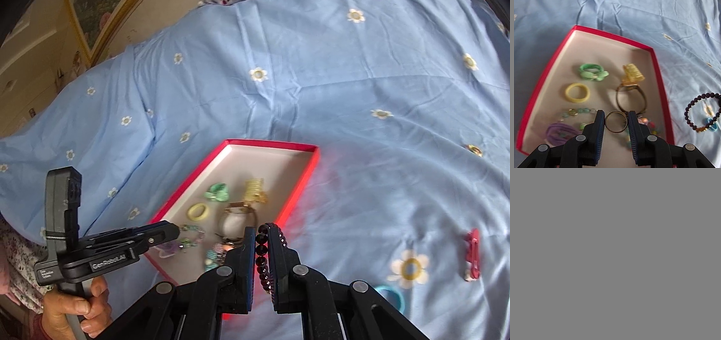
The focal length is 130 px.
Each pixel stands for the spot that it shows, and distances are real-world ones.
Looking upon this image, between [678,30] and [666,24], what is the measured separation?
62 mm

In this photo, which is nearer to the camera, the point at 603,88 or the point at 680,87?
the point at 603,88

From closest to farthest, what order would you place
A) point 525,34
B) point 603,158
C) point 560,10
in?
point 603,158 < point 525,34 < point 560,10

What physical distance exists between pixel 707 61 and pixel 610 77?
454 millimetres

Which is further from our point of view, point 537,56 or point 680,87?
point 680,87

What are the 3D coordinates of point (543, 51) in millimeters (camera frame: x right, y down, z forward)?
(-167, -74, 245)

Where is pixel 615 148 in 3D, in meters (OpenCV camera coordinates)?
(-0.002, 0.090, 0.161)

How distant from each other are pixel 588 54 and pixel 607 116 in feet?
0.489

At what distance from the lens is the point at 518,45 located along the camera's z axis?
23.3cm

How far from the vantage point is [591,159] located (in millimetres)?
66

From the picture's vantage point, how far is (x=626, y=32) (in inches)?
14.02

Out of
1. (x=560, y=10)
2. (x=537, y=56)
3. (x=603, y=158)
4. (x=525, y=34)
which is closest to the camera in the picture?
(x=603, y=158)

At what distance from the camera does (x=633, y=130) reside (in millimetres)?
89

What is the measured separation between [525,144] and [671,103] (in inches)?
10.45

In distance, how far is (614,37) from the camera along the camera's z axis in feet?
0.983

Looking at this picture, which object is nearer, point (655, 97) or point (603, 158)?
point (603, 158)

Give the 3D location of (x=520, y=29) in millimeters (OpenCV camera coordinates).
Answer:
(-289, -162, 266)

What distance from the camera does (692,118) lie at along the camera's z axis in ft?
0.758

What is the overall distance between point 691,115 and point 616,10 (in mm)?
409

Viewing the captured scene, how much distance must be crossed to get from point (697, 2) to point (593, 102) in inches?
27.34

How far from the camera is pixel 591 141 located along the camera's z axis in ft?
0.246

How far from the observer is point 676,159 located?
2.49 inches

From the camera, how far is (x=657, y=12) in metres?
0.451
